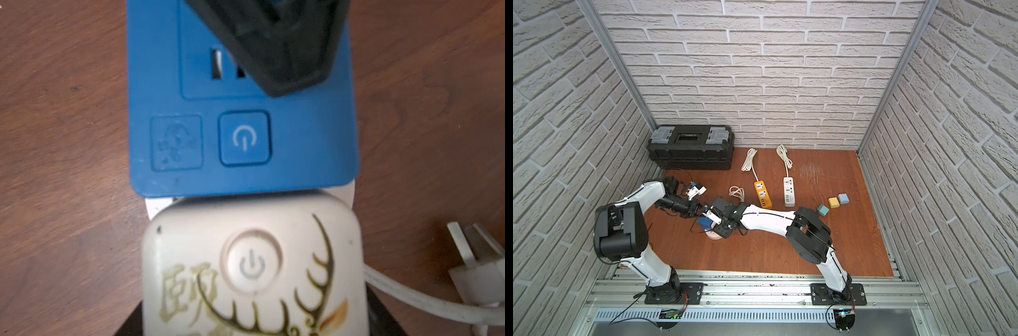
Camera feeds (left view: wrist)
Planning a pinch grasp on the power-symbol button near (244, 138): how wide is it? About 0.5 in.
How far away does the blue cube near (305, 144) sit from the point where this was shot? About 2.7 in.
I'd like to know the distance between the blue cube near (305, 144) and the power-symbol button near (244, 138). About 0.6 in.
